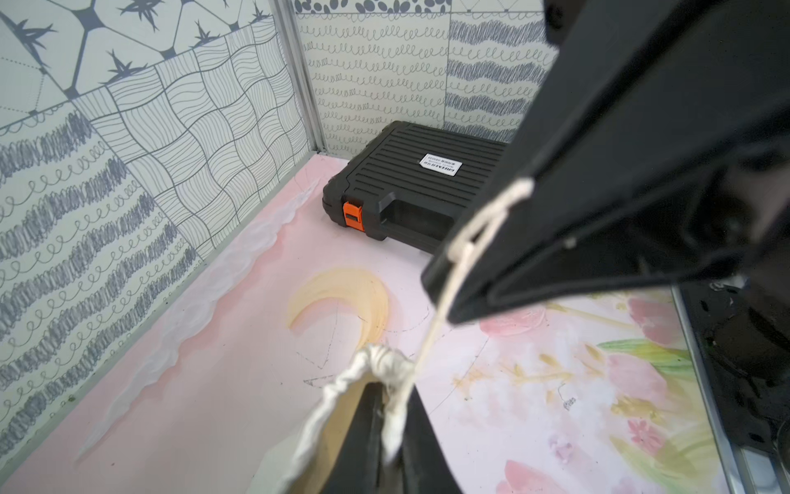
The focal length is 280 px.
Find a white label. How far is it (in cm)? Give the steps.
Pixel: (437, 163)
Edges: (421, 159), (458, 169)
Size in pixels = sqrt((458 - 421)^2 + (169 - 159)^2) = 38 px
Actual size ≈ 7.0 cm
Depth = focal length * actual size / size in pixels = 280 * 7.0 / 38 = 51.6 cm
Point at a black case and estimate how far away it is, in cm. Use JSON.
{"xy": [412, 201], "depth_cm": 45.1}
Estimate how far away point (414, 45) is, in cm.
52.6
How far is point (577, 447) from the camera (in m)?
0.291
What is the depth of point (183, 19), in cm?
41.1
